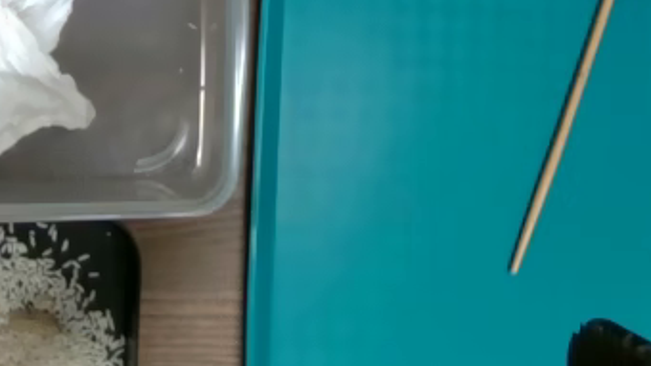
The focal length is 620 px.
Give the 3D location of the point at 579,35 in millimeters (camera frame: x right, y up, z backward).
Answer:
(172, 101, -431)

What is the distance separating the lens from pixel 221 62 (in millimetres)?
364

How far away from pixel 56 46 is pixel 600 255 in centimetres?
37.9

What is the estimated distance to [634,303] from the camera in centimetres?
45.2

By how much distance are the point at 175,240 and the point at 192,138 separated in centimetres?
6.2

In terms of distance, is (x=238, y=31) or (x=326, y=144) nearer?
(x=238, y=31)

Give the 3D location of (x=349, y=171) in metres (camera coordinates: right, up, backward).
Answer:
(0.014, 0.008, -0.397)

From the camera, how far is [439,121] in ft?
1.34

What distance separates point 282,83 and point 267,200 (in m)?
0.07

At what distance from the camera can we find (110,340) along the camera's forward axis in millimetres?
365

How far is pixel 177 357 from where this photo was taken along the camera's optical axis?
379mm

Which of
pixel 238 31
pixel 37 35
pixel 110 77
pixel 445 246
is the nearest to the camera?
pixel 238 31

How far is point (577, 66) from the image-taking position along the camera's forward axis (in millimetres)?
432

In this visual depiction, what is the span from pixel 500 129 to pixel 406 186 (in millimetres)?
75

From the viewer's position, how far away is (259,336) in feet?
1.26

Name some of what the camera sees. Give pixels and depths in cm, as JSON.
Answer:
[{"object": "loose rice", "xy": [14, 334], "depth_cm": 35.1}]

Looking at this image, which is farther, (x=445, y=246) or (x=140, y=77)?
(x=445, y=246)

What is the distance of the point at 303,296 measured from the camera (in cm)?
39.4
